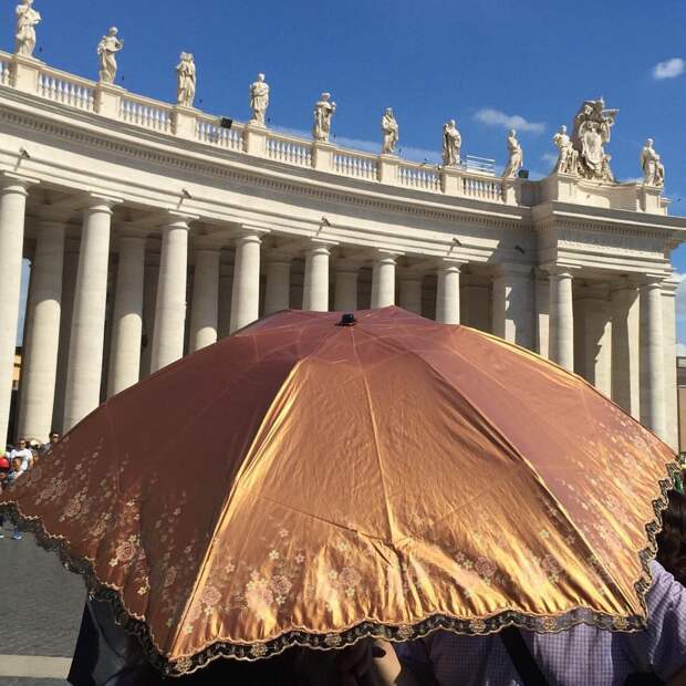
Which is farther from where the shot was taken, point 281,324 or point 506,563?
point 281,324

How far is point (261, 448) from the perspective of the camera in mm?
3750

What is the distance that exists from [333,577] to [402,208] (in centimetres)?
3972

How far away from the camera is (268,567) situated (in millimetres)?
3379

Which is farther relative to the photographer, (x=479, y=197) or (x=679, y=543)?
(x=479, y=197)

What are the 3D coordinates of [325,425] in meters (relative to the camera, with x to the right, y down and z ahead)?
(-0.09, 0.41, 3.91)

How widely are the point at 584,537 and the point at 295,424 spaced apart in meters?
1.45

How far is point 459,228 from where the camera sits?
144ft

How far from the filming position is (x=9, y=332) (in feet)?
101

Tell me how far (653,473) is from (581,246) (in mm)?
42459

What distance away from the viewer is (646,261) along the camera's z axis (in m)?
46.3

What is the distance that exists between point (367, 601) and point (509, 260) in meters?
43.0

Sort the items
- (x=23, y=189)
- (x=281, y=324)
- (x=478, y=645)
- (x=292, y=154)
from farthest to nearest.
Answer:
(x=292, y=154) → (x=23, y=189) → (x=281, y=324) → (x=478, y=645)

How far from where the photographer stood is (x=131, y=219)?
3716cm

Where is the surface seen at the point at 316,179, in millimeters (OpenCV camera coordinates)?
(-1307, -8205, 39531)

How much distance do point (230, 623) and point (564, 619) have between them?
144 centimetres

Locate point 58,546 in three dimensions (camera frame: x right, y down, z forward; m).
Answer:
(-1.49, 1.06, 4.12)

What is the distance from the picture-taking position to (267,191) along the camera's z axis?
38.4 metres

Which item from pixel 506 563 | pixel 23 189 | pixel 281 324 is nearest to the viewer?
pixel 506 563

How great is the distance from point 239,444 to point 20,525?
1.64 m

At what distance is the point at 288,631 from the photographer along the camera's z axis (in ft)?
10.6

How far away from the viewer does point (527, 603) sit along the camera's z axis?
337cm

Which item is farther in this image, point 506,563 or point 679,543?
point 679,543
